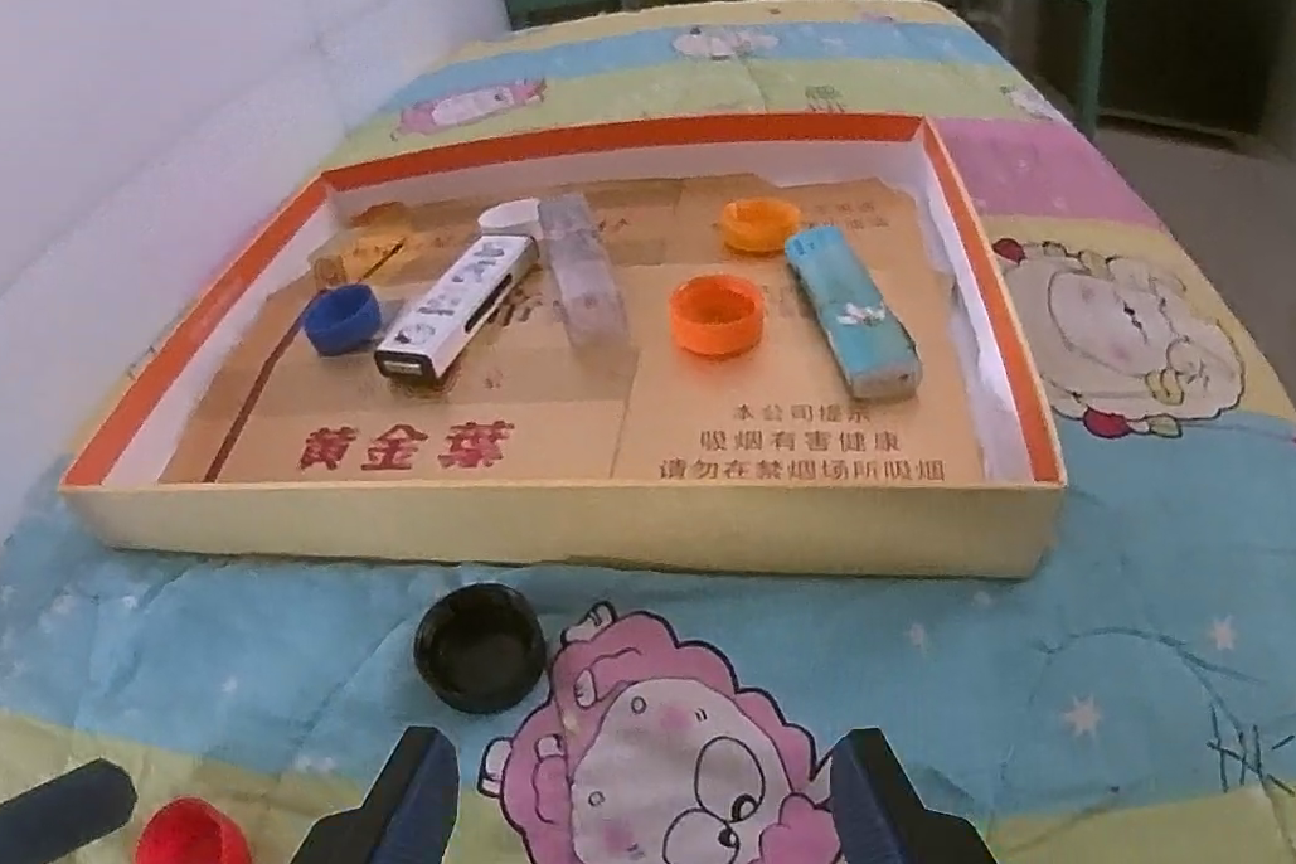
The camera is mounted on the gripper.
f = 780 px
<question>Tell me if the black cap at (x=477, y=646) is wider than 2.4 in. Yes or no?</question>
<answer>no</answer>
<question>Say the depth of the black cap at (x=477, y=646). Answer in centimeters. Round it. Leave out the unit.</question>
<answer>18</answer>
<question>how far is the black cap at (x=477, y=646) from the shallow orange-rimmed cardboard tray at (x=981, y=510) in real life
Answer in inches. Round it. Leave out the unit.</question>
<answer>5</answer>
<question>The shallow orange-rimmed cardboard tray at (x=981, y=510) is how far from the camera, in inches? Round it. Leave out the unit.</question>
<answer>6</answer>
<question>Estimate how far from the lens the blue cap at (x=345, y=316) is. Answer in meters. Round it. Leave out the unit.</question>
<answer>0.28</answer>
